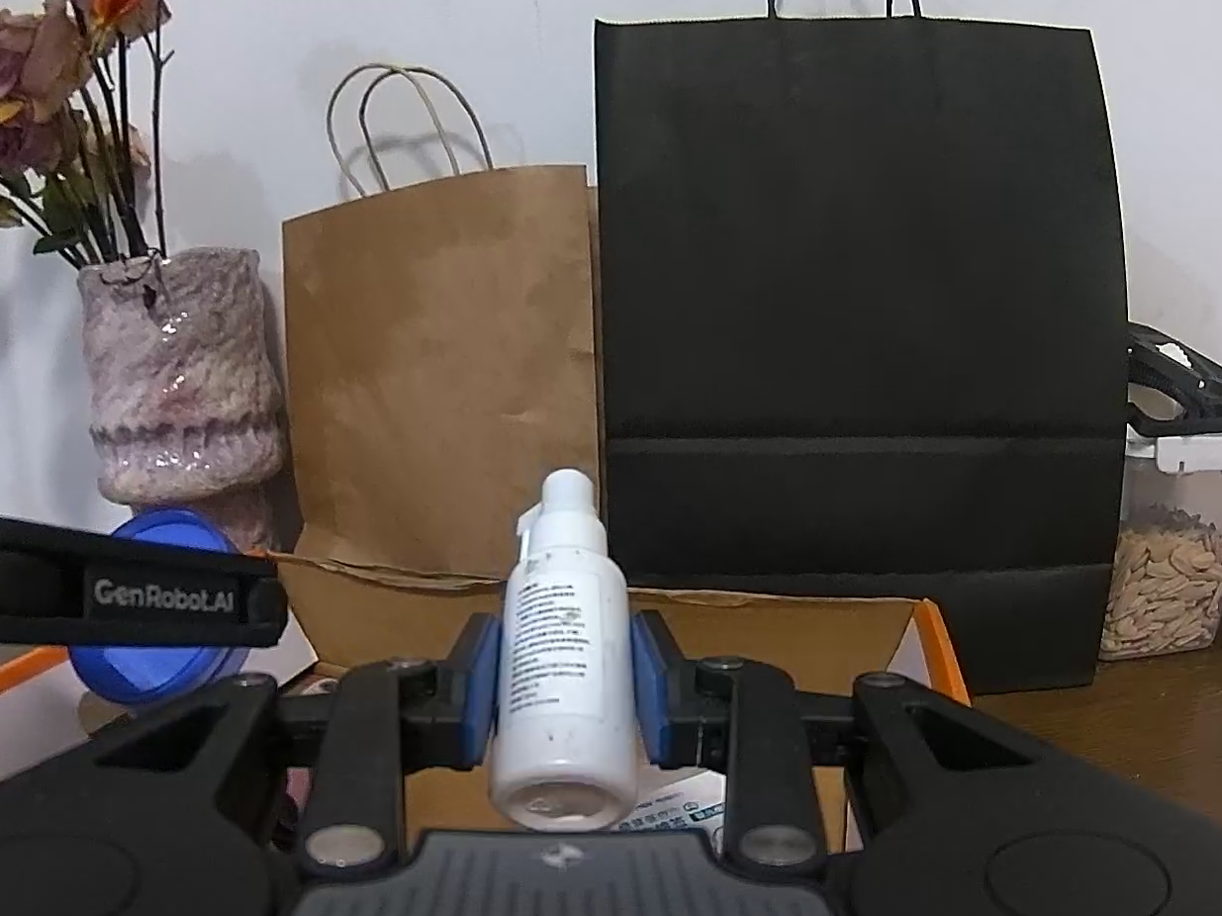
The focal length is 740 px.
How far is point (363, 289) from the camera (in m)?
0.400
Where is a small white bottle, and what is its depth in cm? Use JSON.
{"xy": [565, 771], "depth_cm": 10.4}
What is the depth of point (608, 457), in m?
0.326
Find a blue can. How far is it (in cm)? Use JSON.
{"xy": [131, 677], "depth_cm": 17.1}
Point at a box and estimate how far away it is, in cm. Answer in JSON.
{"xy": [356, 614], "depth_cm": 35.0}
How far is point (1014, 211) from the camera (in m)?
0.264
